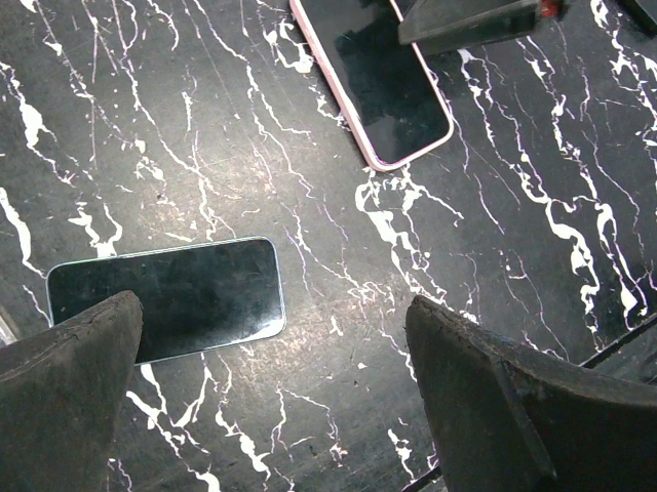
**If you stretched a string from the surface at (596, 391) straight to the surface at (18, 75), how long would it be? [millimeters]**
My estimate is 333 mm.

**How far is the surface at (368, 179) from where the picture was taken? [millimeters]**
I'd say 337 mm.

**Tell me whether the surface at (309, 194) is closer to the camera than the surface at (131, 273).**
no

